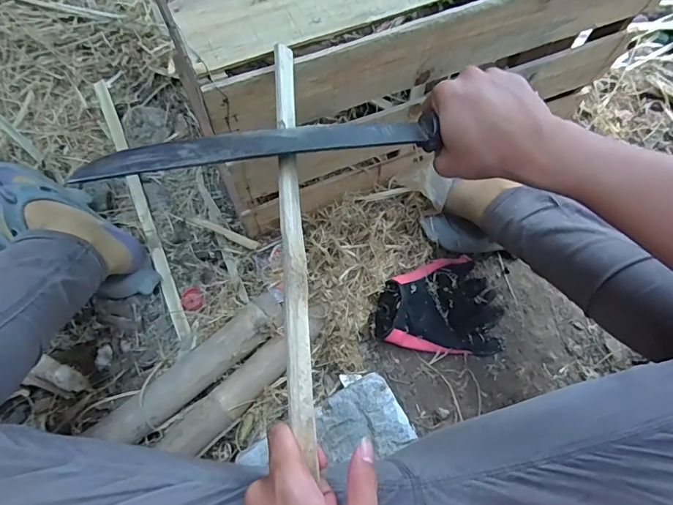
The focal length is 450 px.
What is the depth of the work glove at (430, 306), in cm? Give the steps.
Edges: (374, 311), (503, 311)
Actual size ≈ 18.8 cm
Size in the image = 503 - 374 = 129 px
Distance from the camera = focal length * actual size / size in the image = 450 * 18.8 / 129 = 65.6 cm
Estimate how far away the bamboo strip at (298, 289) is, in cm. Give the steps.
Edges: (278, 45), (306, 466)
Actual size ≈ 33.6 cm
Size in the image = sqrt((306 - 278)^2 + (466 - 45)^2) = 422 px
Distance from the camera = focal length * actual size / size in the image = 450 * 33.6 / 422 = 35.8 cm
